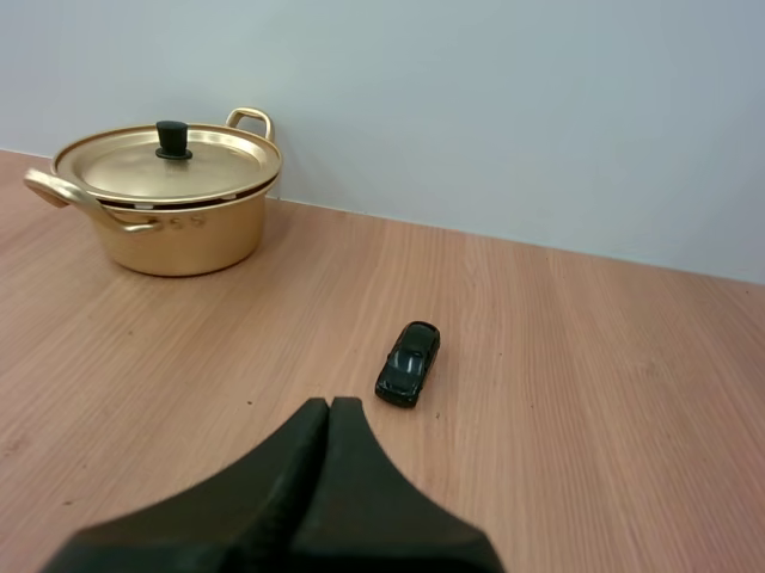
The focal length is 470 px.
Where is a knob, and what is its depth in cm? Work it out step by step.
Position in the image: (173, 131)
Edges: (173, 121), (173, 159)
Size in pixels = 159 - 121 = 38 px
Physical size ~ 2.9 cm
Depth = focal length * physical size / size in pixels = 470 * 2.9 / 38 = 35.9 cm
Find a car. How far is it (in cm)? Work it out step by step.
Position in the image: (410, 361)
Edges: (389, 354), (428, 371)
Size in pixels = sqrt((428 - 389)**2 + (371 - 354)**2) = 43 px
Physical size ~ 2.7 cm
Depth = focal length * physical size / size in pixels = 470 * 2.7 / 43 = 29.5 cm
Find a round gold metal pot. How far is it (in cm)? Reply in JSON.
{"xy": [169, 217], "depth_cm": 31.3}
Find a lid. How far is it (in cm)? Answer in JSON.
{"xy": [165, 164], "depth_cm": 35.5}
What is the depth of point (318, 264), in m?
0.40
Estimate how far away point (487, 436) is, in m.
0.27
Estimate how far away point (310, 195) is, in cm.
49.2
